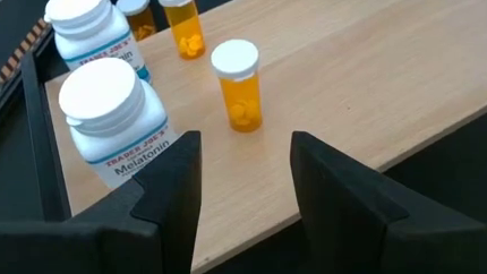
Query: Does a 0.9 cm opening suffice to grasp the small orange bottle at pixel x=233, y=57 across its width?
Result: no
